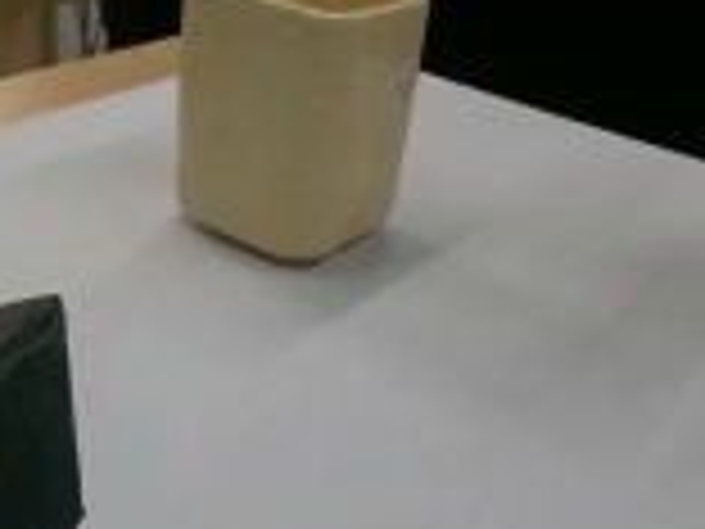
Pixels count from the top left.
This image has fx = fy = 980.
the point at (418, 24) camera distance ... 16.5 inches
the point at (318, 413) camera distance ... 13.5 inches
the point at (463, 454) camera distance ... 13.1 inches
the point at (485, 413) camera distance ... 14.0 inches
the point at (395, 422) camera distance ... 13.6 inches
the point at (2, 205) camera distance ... 17.6 inches
